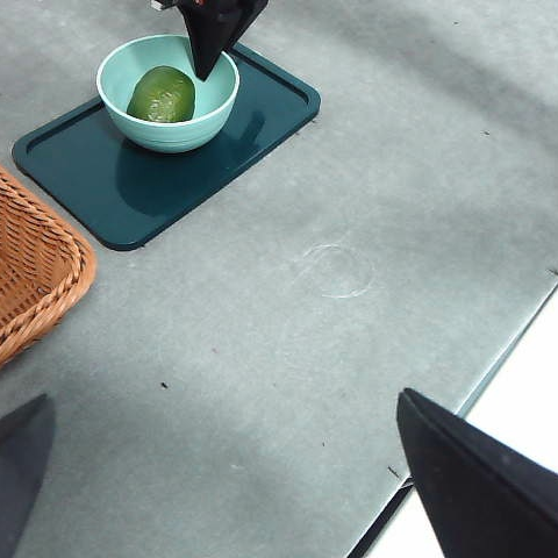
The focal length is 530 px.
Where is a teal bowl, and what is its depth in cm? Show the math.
Location: (217, 97)
Opposite edges: (101, 62), (227, 119)
Size in the image = sqrt((227 - 101)^2 + (119 - 62)^2) = 138 px
Actual size: about 11.8 cm
Distance from the camera = focal length * actual size / size in the image = 530 * 11.8 / 138 = 45.3 cm
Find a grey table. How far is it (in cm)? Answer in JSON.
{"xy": [336, 210], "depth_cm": 45.1}
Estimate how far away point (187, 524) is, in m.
0.315
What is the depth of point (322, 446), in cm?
34.2
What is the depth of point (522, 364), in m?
0.378
